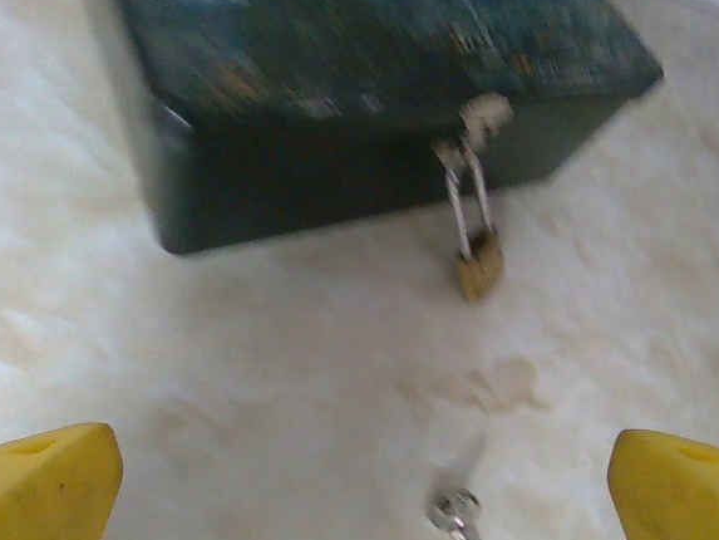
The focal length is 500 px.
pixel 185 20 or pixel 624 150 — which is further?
pixel 624 150

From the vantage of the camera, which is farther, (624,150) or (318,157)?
(624,150)

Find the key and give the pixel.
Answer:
[459, 519]

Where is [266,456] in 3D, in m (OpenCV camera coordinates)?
(-0.034, 0.069, 0.182)

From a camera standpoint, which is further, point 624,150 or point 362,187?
point 624,150

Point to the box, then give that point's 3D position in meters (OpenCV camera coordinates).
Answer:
(369,104), at (0.003, -0.054, 0.163)

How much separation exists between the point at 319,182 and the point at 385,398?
0.09 meters

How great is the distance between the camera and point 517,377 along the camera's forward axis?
234 mm

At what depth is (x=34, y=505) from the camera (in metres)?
0.07

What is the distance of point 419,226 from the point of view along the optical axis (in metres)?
0.26

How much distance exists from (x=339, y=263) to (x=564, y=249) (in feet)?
0.46

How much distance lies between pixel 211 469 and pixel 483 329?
13.7cm

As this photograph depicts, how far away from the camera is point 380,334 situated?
221 mm

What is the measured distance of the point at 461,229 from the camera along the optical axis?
0.22m

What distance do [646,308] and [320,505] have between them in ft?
0.72

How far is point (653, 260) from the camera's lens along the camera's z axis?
1.011 feet

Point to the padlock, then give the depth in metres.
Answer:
(478, 268), 0.229 metres

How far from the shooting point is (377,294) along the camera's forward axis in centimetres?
23.0

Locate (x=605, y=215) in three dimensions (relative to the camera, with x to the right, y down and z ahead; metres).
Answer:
(0.157, -0.035, 0.313)

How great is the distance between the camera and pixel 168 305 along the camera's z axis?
0.639ft
